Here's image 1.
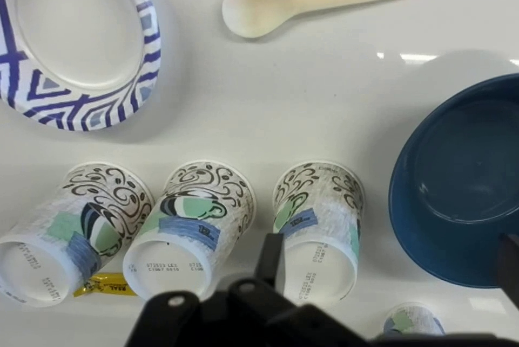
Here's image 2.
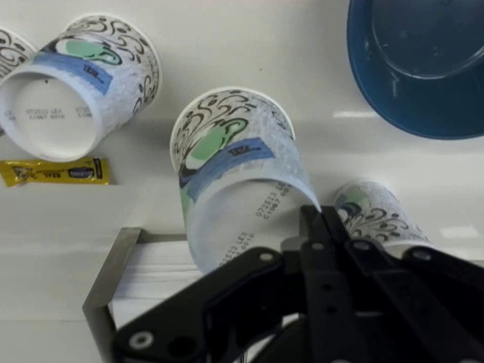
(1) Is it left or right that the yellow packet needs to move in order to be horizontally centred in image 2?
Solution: right
